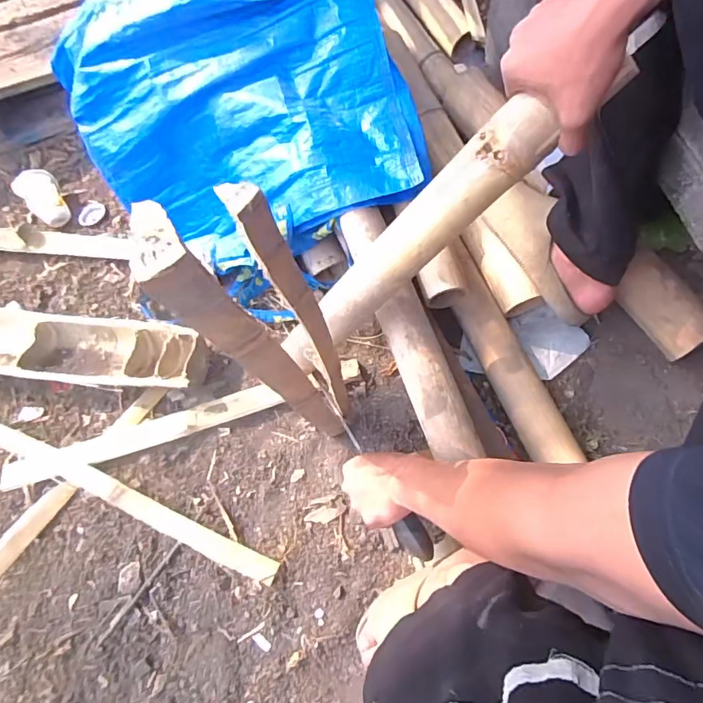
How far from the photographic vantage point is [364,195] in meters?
0.634

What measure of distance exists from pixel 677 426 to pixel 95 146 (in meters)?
0.951

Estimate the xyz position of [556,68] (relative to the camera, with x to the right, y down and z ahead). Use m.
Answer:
(0.151, -0.207, 0.335)

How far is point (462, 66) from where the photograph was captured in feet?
2.995

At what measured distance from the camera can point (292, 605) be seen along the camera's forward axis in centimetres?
64.0

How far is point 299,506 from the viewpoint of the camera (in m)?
0.685

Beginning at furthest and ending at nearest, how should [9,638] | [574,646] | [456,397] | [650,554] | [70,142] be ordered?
[70,142] > [9,638] > [456,397] > [574,646] > [650,554]

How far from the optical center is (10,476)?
730 mm

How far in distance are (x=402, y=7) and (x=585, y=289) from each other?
68.3cm

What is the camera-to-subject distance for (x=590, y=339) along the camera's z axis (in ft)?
2.272

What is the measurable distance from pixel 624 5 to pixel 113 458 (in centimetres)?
77.4

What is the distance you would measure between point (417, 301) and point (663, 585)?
435 millimetres

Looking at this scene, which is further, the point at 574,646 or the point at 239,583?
the point at 239,583

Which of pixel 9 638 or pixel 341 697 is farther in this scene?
pixel 9 638

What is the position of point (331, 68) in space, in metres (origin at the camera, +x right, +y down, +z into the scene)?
(-0.023, -0.384, 0.654)

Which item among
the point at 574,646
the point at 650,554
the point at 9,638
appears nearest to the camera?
the point at 650,554

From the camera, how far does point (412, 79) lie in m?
0.805

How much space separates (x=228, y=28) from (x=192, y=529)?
68.6 cm

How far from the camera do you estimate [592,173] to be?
51.2cm

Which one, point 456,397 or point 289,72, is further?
point 289,72

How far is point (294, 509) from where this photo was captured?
2.248ft

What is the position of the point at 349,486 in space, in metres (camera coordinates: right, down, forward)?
(0.000, 0.155, 0.552)

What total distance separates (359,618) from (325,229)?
0.526 meters
